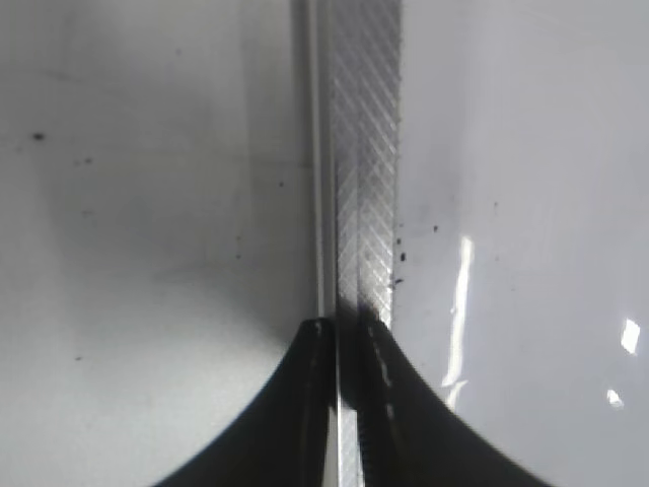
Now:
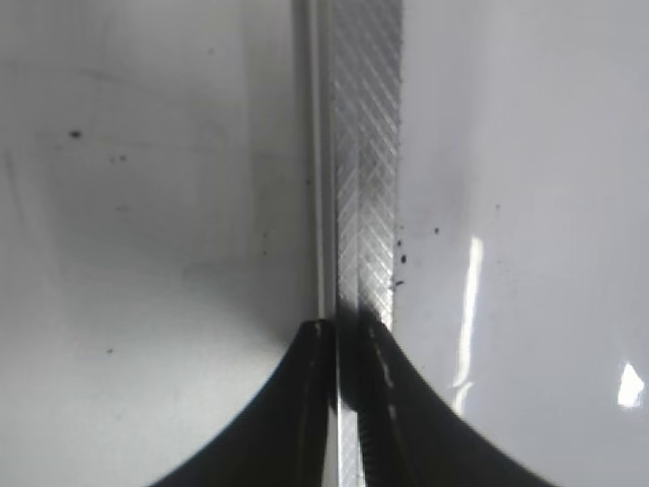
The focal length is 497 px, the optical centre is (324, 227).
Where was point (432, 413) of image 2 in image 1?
on the gripper
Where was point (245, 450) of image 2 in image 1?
on the gripper
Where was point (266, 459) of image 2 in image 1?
on the gripper
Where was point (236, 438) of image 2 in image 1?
on the gripper
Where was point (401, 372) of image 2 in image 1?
on the gripper
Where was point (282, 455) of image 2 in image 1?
on the gripper
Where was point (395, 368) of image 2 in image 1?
on the gripper
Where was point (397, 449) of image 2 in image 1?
on the gripper
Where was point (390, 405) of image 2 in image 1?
on the gripper
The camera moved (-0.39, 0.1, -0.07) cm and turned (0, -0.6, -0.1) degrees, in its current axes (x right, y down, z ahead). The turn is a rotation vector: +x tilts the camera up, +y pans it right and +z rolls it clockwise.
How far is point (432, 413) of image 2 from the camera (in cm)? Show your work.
Same point in image 1: it moves with the camera, so can't triangulate
Depth ≈ 8.0 cm
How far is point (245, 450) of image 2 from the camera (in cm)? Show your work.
Same point in image 1: it moves with the camera, so can't triangulate
Depth ≈ 6.9 cm
